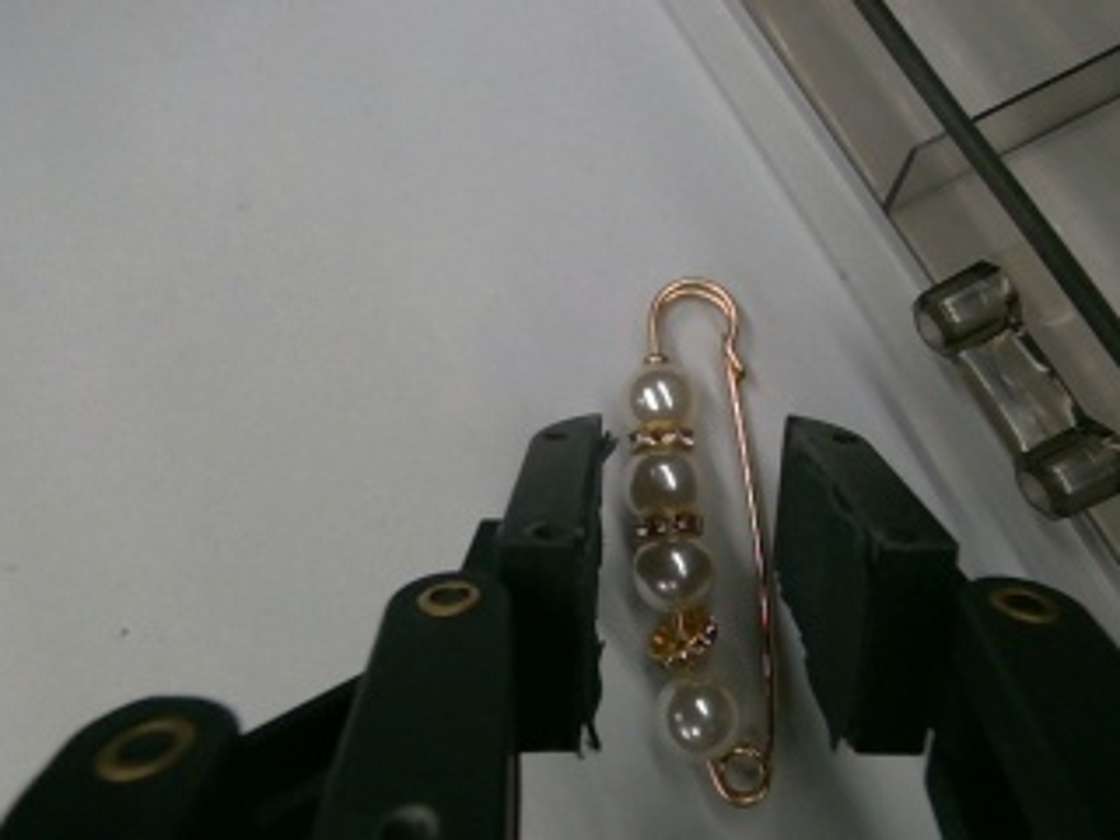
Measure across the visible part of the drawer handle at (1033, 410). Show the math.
Physical span ≈ 3.4 cm
Edge pixels: (943, 280), (1096, 501)
Span in the image = √((1096 − 943)² + (501 − 280)²) = 269 px
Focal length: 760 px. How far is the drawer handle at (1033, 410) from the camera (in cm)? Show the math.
Depth = focal length × physical span / span in the image = 760 × 3.4 / 269 = 9.6 cm
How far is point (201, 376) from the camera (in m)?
0.13
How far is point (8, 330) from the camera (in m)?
0.13
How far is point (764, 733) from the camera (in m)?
0.10
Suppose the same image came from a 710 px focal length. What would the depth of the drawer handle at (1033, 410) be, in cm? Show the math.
Depth = focal length × physical span / span in the image = 710 × 3.4 / 269 = 9.0 cm
